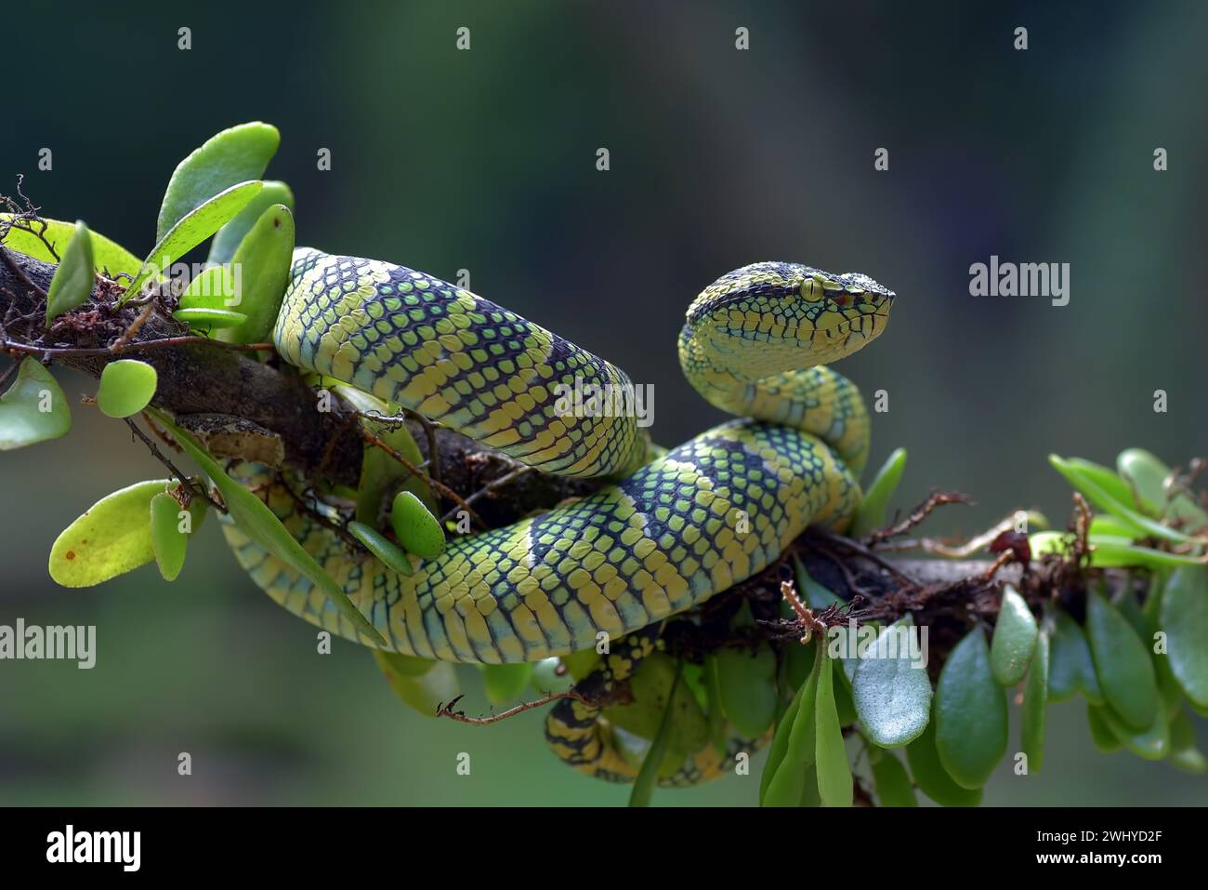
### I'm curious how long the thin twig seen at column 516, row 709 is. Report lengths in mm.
It comes to about 36mm.

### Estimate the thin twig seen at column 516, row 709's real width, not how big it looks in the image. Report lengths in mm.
Maybe 2mm.

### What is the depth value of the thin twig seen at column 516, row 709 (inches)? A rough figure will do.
Depth: 10in.

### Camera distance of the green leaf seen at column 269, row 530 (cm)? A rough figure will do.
It's roughly 23cm from the lens.

